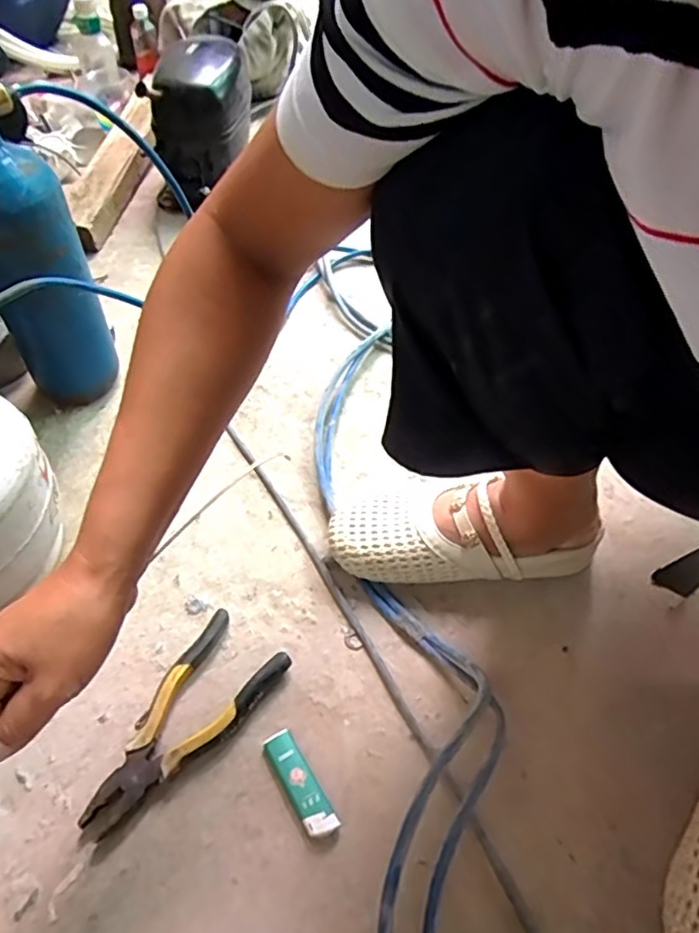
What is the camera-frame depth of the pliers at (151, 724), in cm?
50.6
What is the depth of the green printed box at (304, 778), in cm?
48.2
